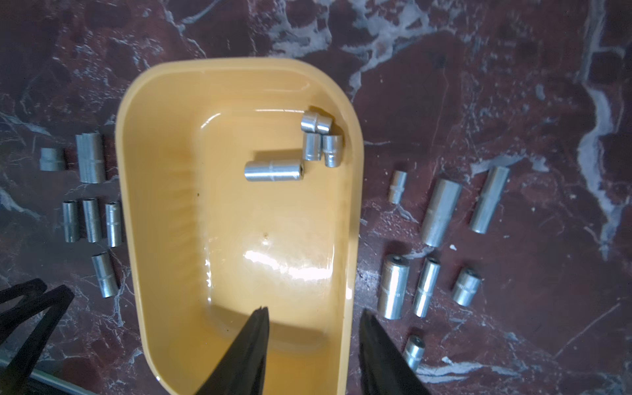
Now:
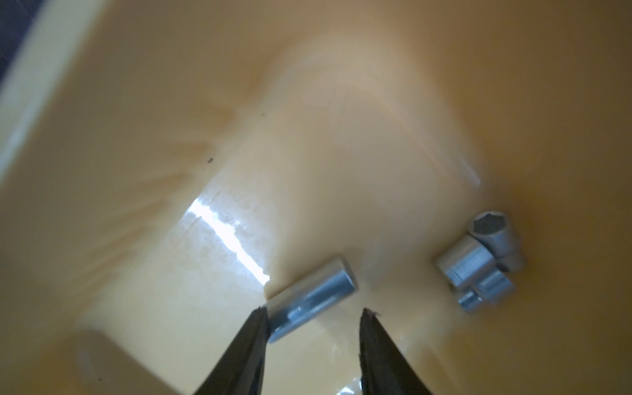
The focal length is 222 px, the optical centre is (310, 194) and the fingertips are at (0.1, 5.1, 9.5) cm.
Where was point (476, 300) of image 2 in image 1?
[334, 157]
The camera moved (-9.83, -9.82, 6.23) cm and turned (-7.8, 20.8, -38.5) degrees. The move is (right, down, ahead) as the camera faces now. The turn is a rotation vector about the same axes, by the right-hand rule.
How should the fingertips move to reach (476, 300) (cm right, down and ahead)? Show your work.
Match in image 1: (334, 157)
Lens distortion: small
Without the rotation = (334, 157) rotated by (7.8, -20.8, 38.5) degrees = (287, 124)
Disparity in x = 287 − 476 = -189 px
Pixels from centre = 287 − 310 = -23 px
Depth = (focal length × move right − pixels from centre × move ahead) / disparity = (222 × (-9.83) − (-23) × 6.23) / (-189) = (-2182.26 − (-143.29)) / (-189) = -2038.97 / (-189) = 10.8 cm
Right of the camera ≈ 8.1 cm
Down from the camera ≈ 4.8 cm
From the fingertips = (right, down, depth) − fingertips = (8.1, 4.8, 10.8) − (0.1, 5.1, 9.5) = (8.0, -0.3, 1.3) cm
Is that point where the fingertips would close? no
